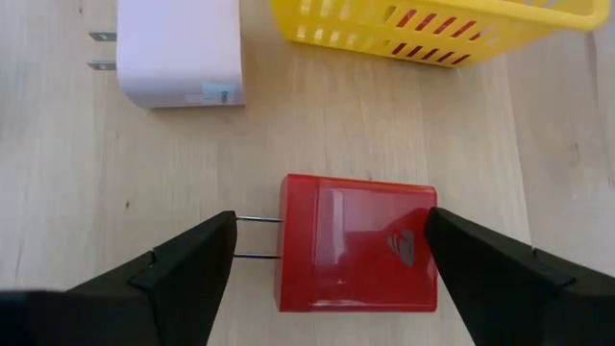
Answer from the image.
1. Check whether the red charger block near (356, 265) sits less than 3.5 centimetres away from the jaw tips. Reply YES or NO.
YES
